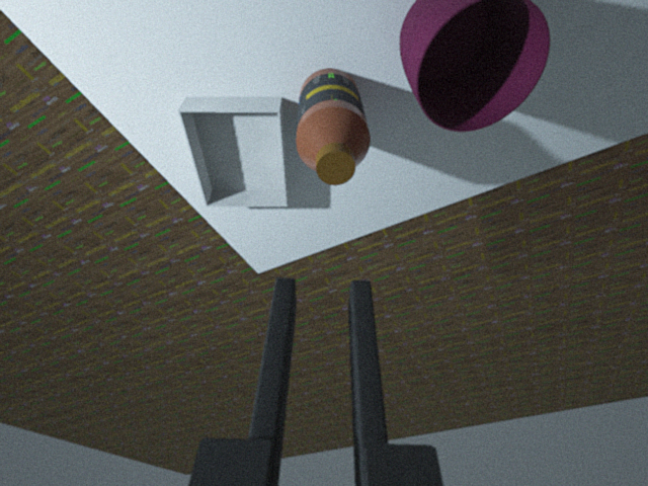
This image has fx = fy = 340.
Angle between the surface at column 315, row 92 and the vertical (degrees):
0
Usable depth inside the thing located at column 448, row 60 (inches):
3.7
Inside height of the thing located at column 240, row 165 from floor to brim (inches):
1.2
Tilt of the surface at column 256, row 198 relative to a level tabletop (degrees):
90
